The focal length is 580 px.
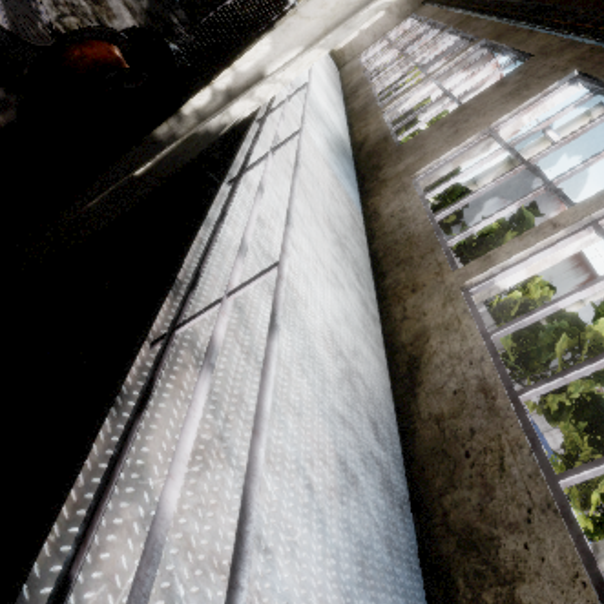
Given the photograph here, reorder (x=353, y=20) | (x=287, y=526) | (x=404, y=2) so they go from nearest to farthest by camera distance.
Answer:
(x=287, y=526) < (x=353, y=20) < (x=404, y=2)

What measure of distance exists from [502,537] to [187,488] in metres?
2.42

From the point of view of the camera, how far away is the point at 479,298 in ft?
21.1

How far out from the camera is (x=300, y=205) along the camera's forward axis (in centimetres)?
624

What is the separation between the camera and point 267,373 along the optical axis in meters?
1.53

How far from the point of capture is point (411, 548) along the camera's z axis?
3.83 metres

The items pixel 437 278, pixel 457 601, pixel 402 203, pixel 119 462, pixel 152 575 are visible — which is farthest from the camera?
pixel 402 203

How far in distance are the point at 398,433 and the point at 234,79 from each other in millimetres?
3683

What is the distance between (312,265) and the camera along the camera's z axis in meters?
5.41

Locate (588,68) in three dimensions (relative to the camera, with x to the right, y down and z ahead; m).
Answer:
(3.95, -3.22, 9.04)

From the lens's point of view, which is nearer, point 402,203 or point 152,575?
point 152,575

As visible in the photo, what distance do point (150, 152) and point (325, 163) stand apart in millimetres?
3760

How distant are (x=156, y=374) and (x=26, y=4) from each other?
8.64m

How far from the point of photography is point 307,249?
5548 millimetres

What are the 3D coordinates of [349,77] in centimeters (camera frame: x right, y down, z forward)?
(161, -818, 2279)

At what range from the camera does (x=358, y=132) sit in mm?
14832

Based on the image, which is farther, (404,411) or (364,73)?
(364,73)

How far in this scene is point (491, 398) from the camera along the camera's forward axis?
4713mm

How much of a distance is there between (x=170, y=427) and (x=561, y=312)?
31.1 m

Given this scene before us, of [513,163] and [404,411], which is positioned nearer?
[404,411]

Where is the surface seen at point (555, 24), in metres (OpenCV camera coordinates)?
(4.39, -4.82, 11.39)

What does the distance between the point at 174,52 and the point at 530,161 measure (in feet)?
27.5

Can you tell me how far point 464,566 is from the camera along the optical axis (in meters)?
3.63
